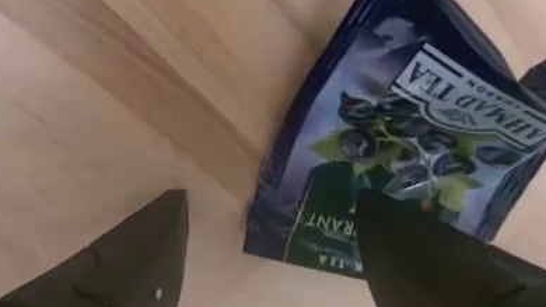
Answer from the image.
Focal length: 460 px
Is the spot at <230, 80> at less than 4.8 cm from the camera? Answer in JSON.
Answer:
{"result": false}
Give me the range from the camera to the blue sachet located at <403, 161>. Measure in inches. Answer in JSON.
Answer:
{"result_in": 4.1}
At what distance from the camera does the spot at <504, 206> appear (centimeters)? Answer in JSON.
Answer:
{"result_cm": 11.6}
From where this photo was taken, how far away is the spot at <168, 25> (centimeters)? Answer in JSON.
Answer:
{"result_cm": 9.1}
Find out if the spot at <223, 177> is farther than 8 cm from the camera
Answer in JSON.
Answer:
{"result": true}
